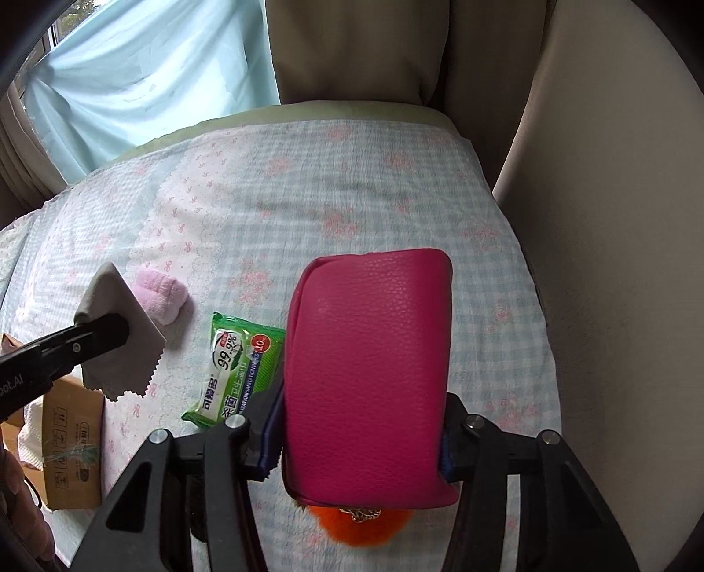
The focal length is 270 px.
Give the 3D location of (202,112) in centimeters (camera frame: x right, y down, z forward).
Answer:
(-50.5, -63.1, 63.5)

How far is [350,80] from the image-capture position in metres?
0.44

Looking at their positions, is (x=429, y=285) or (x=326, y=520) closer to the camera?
(x=429, y=285)

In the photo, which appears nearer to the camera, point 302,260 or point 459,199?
point 302,260

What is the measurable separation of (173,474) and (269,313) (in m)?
0.21

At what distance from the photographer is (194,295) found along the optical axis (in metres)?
0.27

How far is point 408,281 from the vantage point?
9.1cm

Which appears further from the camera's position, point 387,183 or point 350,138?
point 350,138

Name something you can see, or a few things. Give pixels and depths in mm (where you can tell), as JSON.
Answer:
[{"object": "pale blue curtain", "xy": [145, 84]}, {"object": "magenta pouch", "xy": [370, 374], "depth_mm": 81}]

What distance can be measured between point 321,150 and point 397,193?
14.9cm

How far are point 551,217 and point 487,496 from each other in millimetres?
515

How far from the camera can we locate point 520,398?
0.650 feet

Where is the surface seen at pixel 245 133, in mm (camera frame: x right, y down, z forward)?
(-200, -312, 405)

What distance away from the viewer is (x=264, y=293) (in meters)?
0.26

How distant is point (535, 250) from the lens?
44.4 cm

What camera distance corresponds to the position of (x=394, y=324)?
8.5cm

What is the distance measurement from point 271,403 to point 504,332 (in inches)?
8.84

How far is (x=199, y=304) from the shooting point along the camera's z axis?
0.26 metres
